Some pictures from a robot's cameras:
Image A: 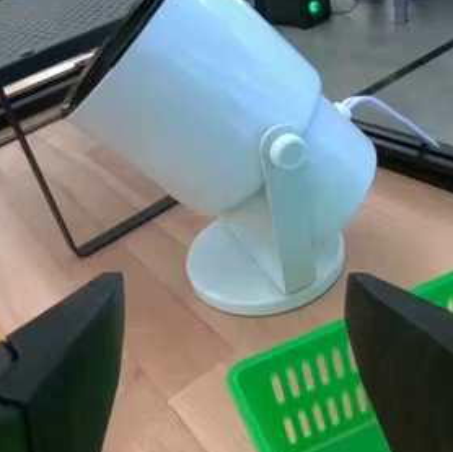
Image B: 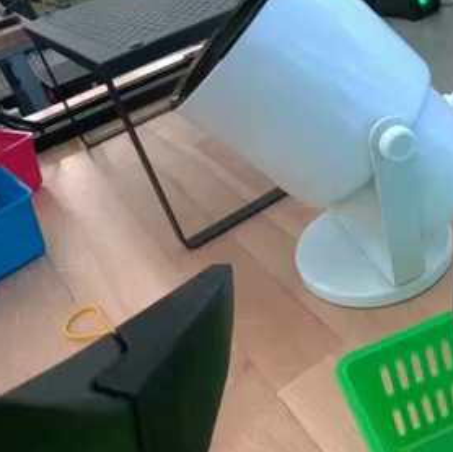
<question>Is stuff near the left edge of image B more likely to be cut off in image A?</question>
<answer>yes</answer>
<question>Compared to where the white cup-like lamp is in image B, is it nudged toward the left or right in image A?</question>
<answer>left</answer>
